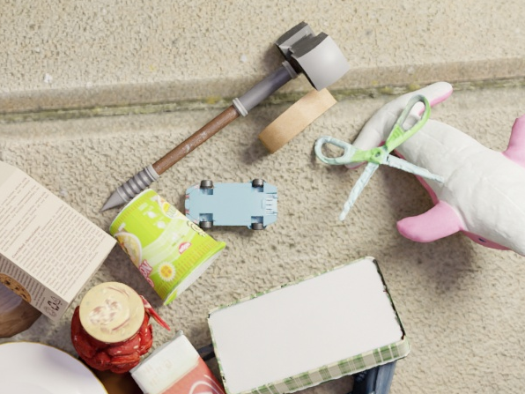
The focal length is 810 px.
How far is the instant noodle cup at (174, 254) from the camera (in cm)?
92.1
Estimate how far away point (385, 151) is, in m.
0.904
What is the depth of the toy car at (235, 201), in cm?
95.4
